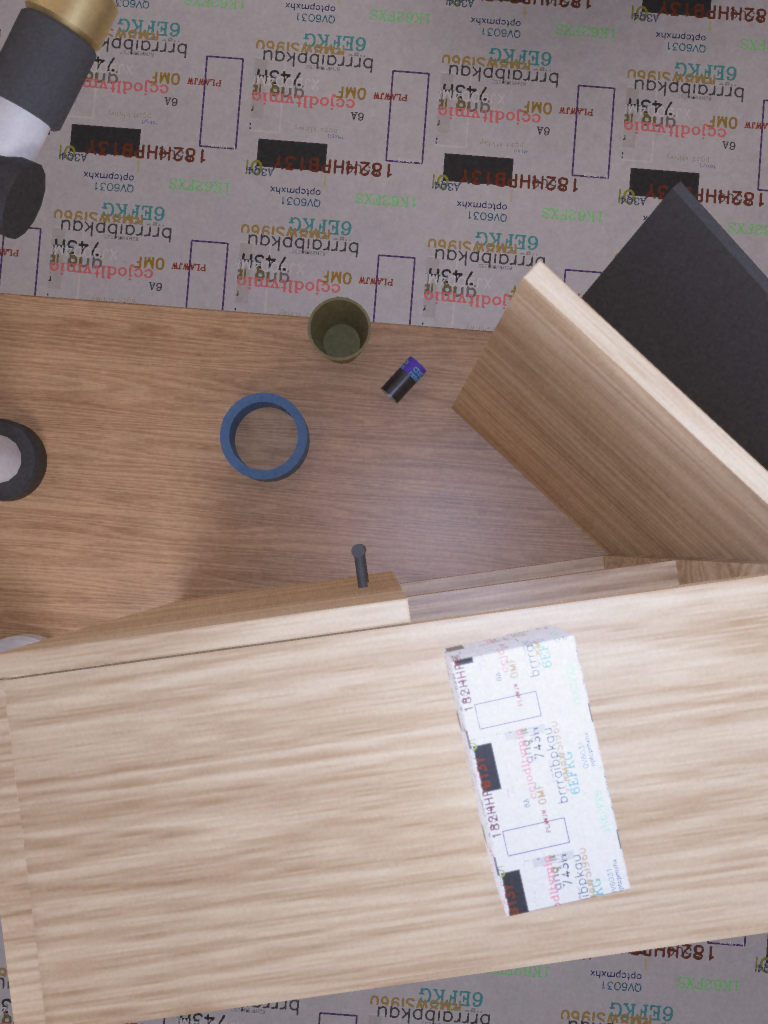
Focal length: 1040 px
Q: distance between the surface at (x=699, y=334) and the box seen at (x=536, y=769)? (Unit: inches) No need to be exact. Answer in a sentence.
Answer: The direct distance between the surface at (x=699, y=334) and the box seen at (x=536, y=769) works out to 21 in.
Seen from the camera, which is farther off, the box seen at (x=536, y=769) or the cup seen at (x=339, y=329)? Answer in a sentence.
Answer: In terms of distance to the camera, between the box seen at (x=536, y=769) and the cup seen at (x=339, y=329) the larger belongs to the cup.
Check whether the distance from the camera to the surface at (x=710, y=642) is below 10 in. Write 1 for yes and 0 for no.
Answer: 0
how far away is the battery seen at (x=403, y=379) from the camera in this shot
(Unit: inches) No need to be exact. Answer in a sentence.
Answer: The battery seen at (x=403, y=379) appears at a camera distance of 46 in.
How much more depth does the surface at (x=571, y=475) have than the surface at (x=687, y=806)? (Unit: inches) No need to be exact. Answer in a sentence.
Answer: Subtracting the depth of the surface at (x=687, y=806) from that of the surface at (x=571, y=475) gives 15 in.
How far back from the lens is the surface at (x=169, y=178)? (Unit: inches) No need to be exact. Answer in a sentence.
Answer: The distance from the camera to the surface at (x=169, y=178) is 81 in.
If you measured straight from the cup seen at (x=339, y=329) to the battery seen at (x=403, y=379) with a ruler, what would you get? (Unit: inches) No need to be exact. Answer in a sentence.
Answer: The Euclidean distance from the cup seen at (x=339, y=329) to the battery seen at (x=403, y=379) measures 4 in.
